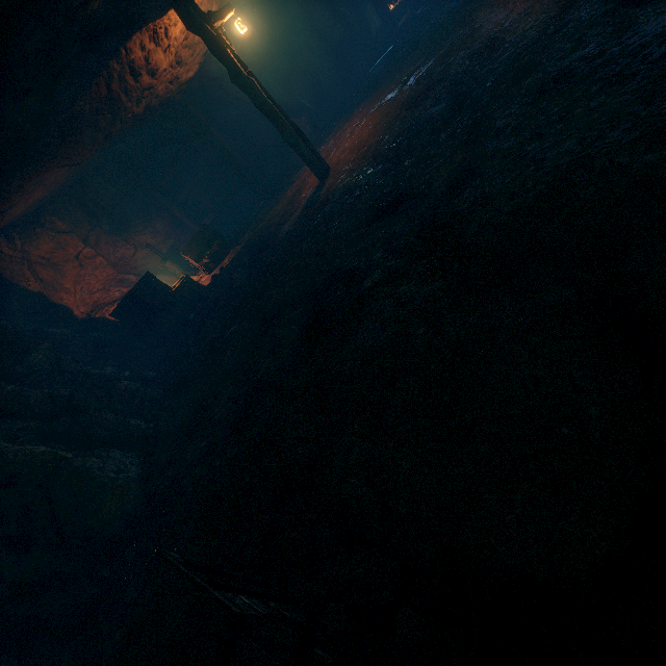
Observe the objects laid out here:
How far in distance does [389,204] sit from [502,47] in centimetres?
383

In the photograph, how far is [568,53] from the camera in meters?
4.14

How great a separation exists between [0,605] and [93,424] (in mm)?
2832

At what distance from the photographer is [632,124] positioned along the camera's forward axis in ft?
9.24

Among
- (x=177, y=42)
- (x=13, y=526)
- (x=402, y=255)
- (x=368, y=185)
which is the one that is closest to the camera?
(x=402, y=255)

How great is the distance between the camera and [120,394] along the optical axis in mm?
7062

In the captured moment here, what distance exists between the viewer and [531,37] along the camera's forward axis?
5.28 meters

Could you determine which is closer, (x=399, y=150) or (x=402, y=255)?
(x=402, y=255)

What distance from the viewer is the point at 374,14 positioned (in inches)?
846

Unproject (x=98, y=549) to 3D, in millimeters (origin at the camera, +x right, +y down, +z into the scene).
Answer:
(-3086, 2853, 4379)

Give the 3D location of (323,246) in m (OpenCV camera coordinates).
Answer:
(-0.18, -1.59, 6.10)

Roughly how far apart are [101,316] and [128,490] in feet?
31.4

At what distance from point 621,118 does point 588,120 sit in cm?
32

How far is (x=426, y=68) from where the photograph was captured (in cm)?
835

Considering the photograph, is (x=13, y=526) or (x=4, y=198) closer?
(x=13, y=526)

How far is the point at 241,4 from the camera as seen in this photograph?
10.9 meters

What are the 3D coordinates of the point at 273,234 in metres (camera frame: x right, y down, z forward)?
(-1.74, -2.86, 9.68)

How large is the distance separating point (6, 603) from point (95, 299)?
11.2 meters

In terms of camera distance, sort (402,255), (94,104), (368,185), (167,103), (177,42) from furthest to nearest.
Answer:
(167,103) → (177,42) → (94,104) → (368,185) → (402,255)

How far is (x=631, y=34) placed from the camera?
3.61 metres

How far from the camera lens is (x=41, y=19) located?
163 inches

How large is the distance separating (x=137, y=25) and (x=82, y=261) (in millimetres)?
8461

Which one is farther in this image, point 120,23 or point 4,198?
point 4,198
